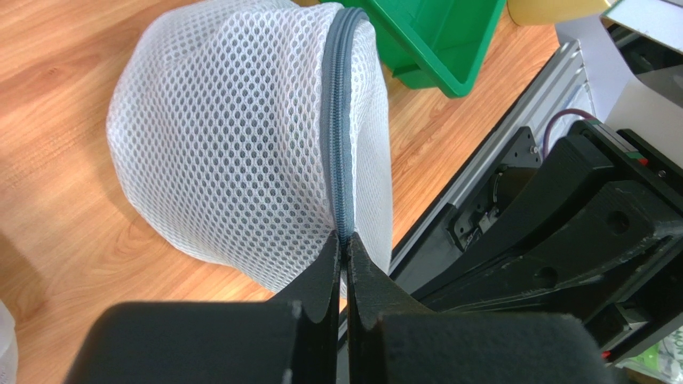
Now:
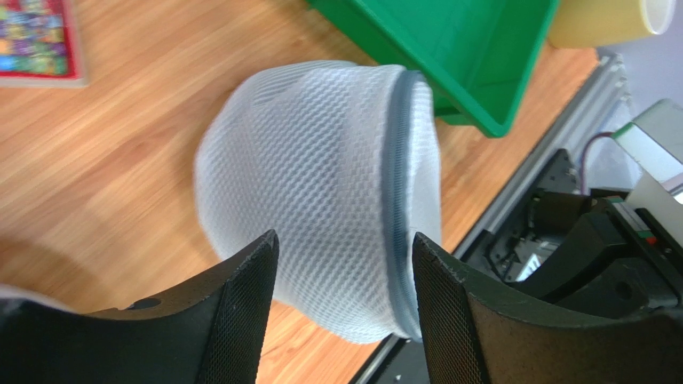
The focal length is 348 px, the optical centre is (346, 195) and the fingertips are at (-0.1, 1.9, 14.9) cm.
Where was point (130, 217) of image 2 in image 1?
[37, 155]
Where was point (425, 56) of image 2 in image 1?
[386, 6]
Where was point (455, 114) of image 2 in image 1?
[415, 70]
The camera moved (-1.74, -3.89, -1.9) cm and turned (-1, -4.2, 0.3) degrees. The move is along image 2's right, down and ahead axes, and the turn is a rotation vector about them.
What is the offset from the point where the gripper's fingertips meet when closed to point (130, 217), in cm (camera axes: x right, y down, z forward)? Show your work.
Same point in image 1: (37, 155)
Lens distortion: small
Without the rotation = (37, 155) rotated by (1, 4.2, -0.3) degrees = (79, 153)
Disparity in y = 153 - 217 = -64 px
Pixels from centre = 153 - 195 = -42 px
Depth = (focal length * move down - pixels from centre * move ahead) / disparity = (348 * (-3.89) - (-42) * (-1.9)) / (-64) = (-1353.72 - 79.8) / (-64) = -1433.52 / (-64) = 22.4 cm
Right of the camera: about -14.1 cm
Down from the camera: about 1.5 cm
Offset = (right, down, depth) - fingertips = (-14.1, 1.5, 22.4) - (-0.1, 1.9, 14.9) = (-14.0, -0.4, 7.5) cm
Between the fingers? no
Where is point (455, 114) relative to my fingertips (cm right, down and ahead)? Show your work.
Same point in image 1: (415, 70)
Lens distortion: small
Without the rotation = (415, 70) rotated by (1, 4.2, -0.3) degrees = (442, 60)
Disparity in y = 60 - 114 = -54 px
Pixels from centre = 60 - 195 = -135 px
Depth = (focal length * move down - pixels from centre * move ahead) / disparity = (348 * (-3.89) - (-135) * (-1.9)) / (-54) = (-1353.72 - 256.5) / (-54) = -1610.22 / (-54) = 29.8 cm
Right of the camera: about 9.5 cm
Down from the camera: about -7.0 cm
Offset = (right, down, depth) - fingertips = (9.5, -7.0, 29.8) - (-0.1, 1.9, 14.9) = (9.6, -8.9, 14.9) cm
Between the fingers? no
